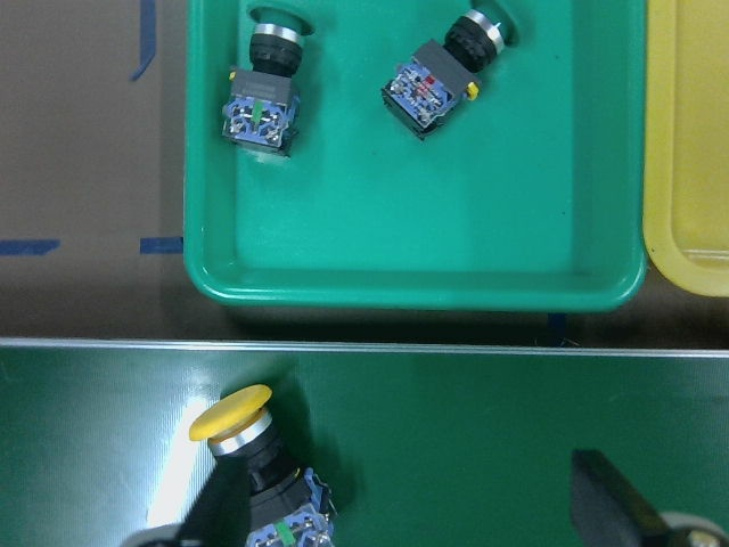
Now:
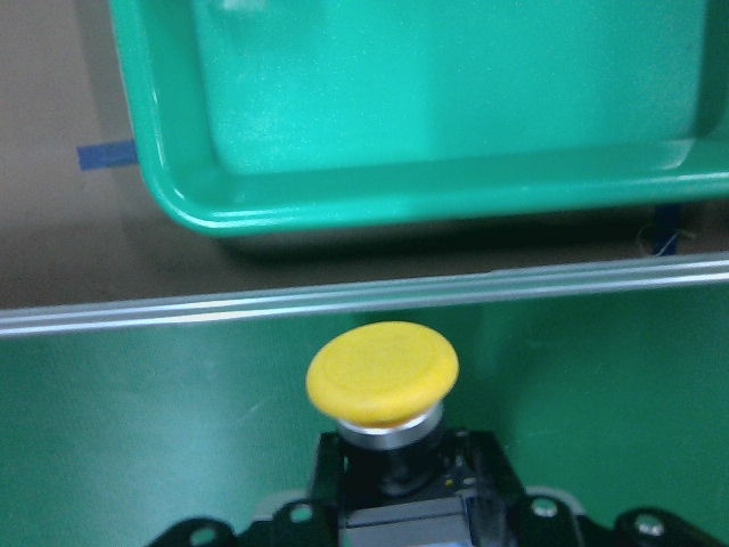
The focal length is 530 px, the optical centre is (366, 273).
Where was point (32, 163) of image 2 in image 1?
[107, 245]
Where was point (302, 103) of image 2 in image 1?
[301, 225]
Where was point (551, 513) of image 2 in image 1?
on the gripper
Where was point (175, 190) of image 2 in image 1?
[204, 270]
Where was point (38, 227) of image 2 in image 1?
[99, 290]
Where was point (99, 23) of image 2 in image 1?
[174, 160]
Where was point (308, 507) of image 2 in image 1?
on the gripper
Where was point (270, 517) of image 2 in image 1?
on the gripper
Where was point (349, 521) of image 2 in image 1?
on the gripper
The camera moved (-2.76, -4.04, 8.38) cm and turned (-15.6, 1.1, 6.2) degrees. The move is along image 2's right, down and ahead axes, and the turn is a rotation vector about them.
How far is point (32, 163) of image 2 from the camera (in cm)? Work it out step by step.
Same point in image 1: (107, 245)
Lens distortion: small
Corrected for the turn = (107, 245) rotated by (15.6, -1.1, -6.2) degrees = (72, 125)
Disparity in x = 72 − 32 = 40 px
Pixels from centre = 72 − 366 = -294 px
Depth = (focal length × move right − pixels from centre × move ahead) ÷ disparity = (530 × (-2.76) − (-294) × 8.38) ÷ 40 = (-1462.8 − (-2463.72)) ÷ 40 = 1000.92 ÷ 40 = 25.0 cm
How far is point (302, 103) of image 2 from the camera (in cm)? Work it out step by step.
Same point in image 1: (301, 225)
Lens distortion: small
Corrected for the turn = (301, 225) rotated by (15.6, -1.1, -6.2) degrees = (273, 81)
Disparity in x = 273 − 302 = -29 px
Pixels from centre = 273 − 366 = -93 px
Depth = (focal length × move right − pixels from centre × move ahead) ÷ disparity = (530 × (-2.76) − (-93) × 8.38) ÷ (-29) = (-1462.8 − (-779.34)) ÷ (-29) = -683.46 ÷ (-29) = 23.6 cm
